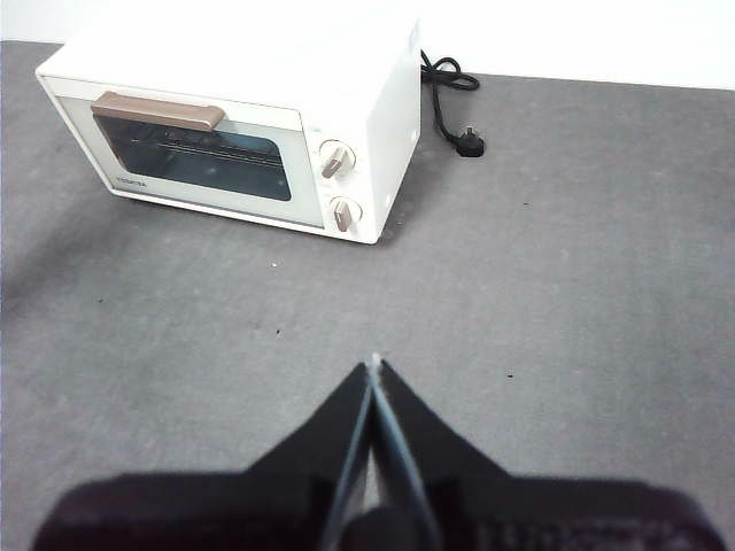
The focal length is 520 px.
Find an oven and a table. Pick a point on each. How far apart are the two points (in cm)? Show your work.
Oven: pixel (236, 127), depth ≈ 51.3 cm
Table: pixel (551, 299), depth ≈ 56.7 cm
Offset across the image ≈ 37.3 cm
Depth offset = 56.7 - 51.3 = 5.4 cm
Straight-line distance = √(offset across the image² + depth offset²) = √(37.3² + 5.4²) = 37.7 cm
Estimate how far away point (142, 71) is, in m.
0.516
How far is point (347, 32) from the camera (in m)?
0.540
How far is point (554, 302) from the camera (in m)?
0.564
